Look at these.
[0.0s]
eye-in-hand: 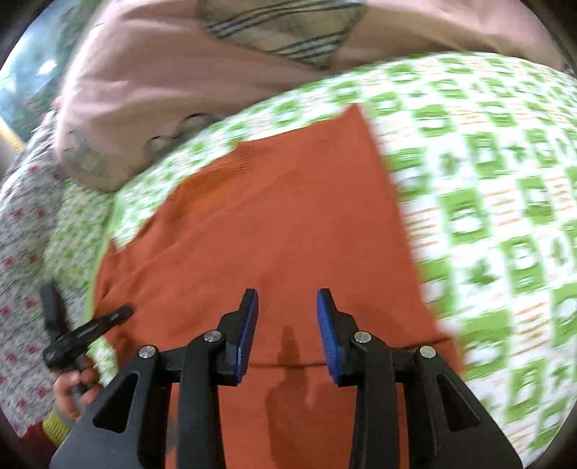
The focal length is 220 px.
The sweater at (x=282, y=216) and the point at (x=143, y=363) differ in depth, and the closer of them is the point at (x=143, y=363).
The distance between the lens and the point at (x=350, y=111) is 19.8 centimetres.
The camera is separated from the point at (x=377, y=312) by 13.1 centimetres.
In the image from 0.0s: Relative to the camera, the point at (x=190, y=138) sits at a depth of 33.9 centimetres.
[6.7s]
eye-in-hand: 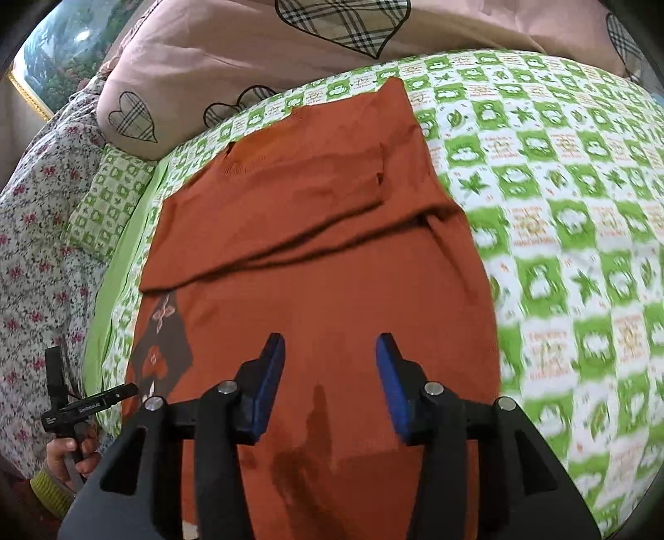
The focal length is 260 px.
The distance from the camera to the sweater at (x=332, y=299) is 20.2 centimetres.
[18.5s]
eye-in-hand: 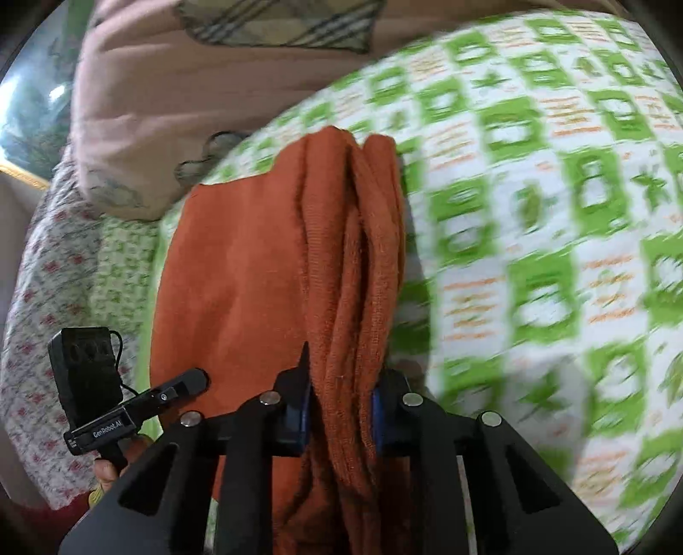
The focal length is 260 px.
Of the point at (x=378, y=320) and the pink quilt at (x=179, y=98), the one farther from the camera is the pink quilt at (x=179, y=98).
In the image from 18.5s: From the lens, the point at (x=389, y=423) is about 7.0 centimetres away.
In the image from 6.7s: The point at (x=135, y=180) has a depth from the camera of 54.7 centimetres.
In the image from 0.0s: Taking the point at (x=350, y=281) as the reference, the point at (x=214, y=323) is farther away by 4.1 centimetres.
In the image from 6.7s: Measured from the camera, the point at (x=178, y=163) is 48.4 centimetres away.
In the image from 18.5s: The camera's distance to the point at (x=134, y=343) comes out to 60.7 centimetres.
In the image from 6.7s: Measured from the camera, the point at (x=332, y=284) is 20.7 centimetres away.
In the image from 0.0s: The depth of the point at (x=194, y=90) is 25.8 centimetres.
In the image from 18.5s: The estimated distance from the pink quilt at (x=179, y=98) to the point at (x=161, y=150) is 11.9 centimetres.
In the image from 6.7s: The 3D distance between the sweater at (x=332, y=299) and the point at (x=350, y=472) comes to 13.1 centimetres.
